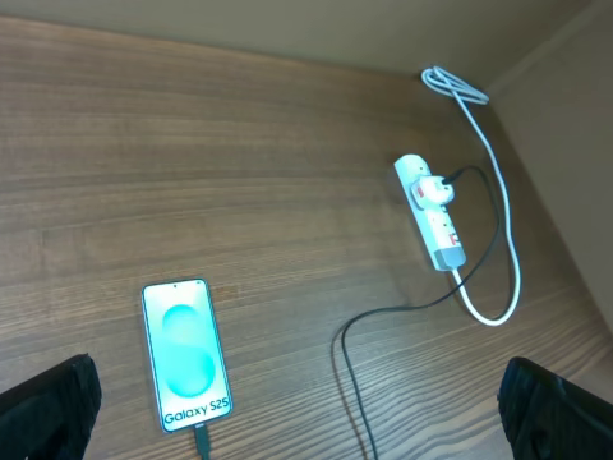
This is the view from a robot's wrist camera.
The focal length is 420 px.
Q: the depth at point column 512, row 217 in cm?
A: 83.3
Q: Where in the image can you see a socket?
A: column 431, row 214
